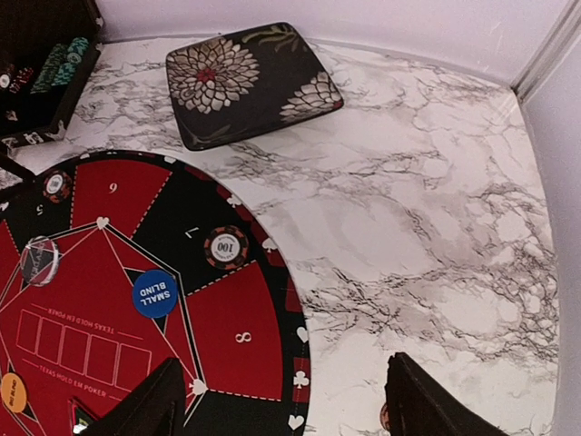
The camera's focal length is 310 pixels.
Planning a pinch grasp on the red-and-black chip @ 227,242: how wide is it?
Just about 1.6 inches.
